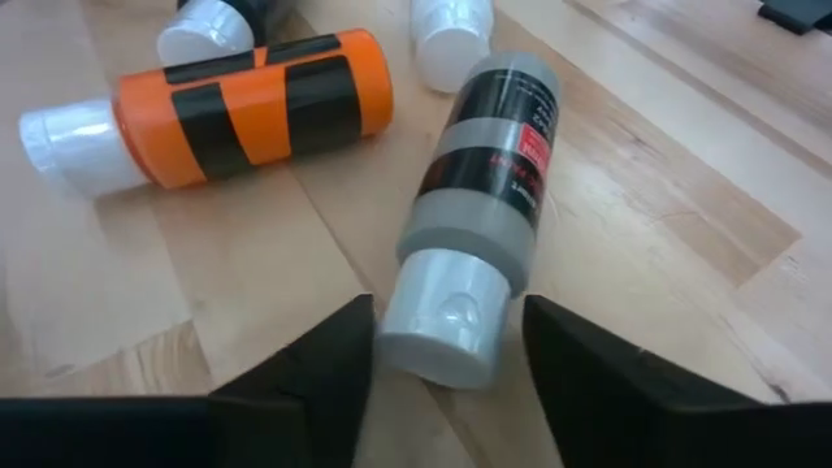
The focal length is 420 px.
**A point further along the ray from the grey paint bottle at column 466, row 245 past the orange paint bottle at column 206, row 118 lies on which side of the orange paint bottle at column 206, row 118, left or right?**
left

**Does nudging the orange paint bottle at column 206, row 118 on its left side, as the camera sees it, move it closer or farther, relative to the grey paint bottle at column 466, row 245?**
closer

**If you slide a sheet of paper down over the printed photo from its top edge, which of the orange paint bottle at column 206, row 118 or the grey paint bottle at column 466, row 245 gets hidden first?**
the orange paint bottle

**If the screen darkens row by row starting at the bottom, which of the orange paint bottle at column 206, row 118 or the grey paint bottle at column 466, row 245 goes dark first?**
the grey paint bottle

